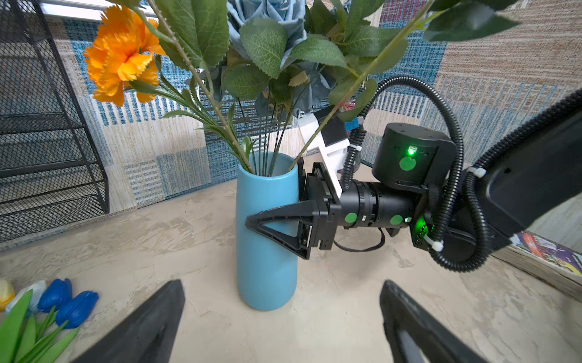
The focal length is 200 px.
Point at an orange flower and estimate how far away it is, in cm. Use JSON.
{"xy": [123, 53], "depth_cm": 15.9}
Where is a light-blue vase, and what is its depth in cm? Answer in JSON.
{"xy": [267, 276], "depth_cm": 26.7}
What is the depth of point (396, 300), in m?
0.085
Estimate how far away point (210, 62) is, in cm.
16.4
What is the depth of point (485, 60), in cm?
50.2
